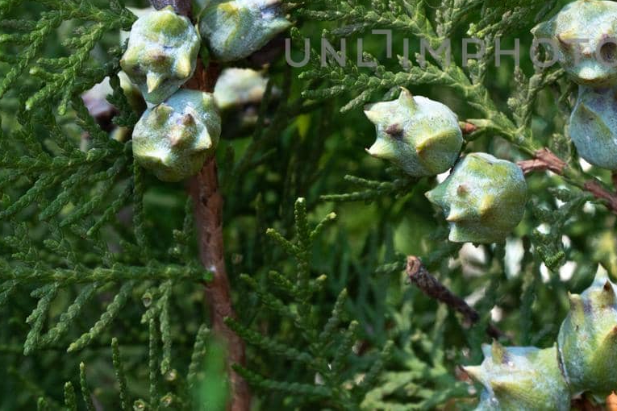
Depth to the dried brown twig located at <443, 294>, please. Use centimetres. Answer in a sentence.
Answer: In camera coordinates, the dried brown twig located at <443, 294> has a depth of 29.5 centimetres.
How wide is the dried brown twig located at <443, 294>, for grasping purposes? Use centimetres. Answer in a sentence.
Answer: A gripper closing on the dried brown twig located at <443, 294> needs an opening of about 0.3 centimetres.
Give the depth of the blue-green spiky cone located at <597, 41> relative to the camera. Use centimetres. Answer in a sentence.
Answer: In camera coordinates, the blue-green spiky cone located at <597, 41> has a depth of 26.8 centimetres.
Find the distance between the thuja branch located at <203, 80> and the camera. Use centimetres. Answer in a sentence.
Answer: The scene depth at the thuja branch located at <203, 80> is 29.0 centimetres.
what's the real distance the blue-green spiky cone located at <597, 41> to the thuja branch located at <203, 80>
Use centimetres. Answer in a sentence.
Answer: Taking depth into account, the blue-green spiky cone located at <597, 41> and the thuja branch located at <203, 80> are 6.7 centimetres apart.
